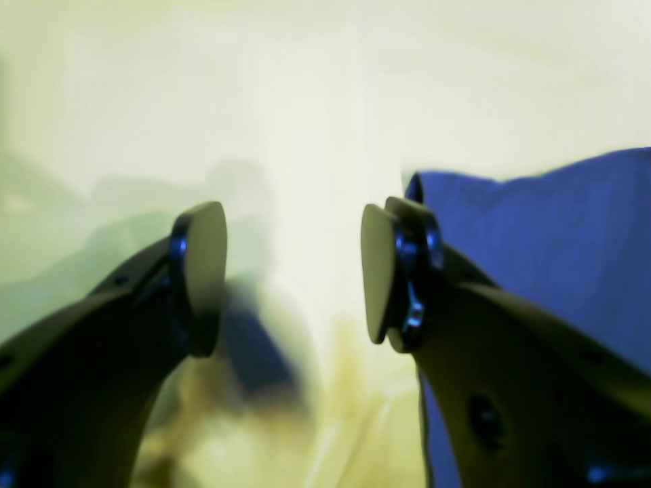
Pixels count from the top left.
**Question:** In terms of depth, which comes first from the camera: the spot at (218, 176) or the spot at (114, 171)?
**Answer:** spot at (114, 171)

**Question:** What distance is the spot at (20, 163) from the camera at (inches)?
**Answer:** 4.9

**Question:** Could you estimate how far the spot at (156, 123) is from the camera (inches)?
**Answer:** 6.1

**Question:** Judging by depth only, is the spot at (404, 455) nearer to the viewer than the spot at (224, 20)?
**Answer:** Nope.

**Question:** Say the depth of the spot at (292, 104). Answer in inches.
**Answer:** 7.6

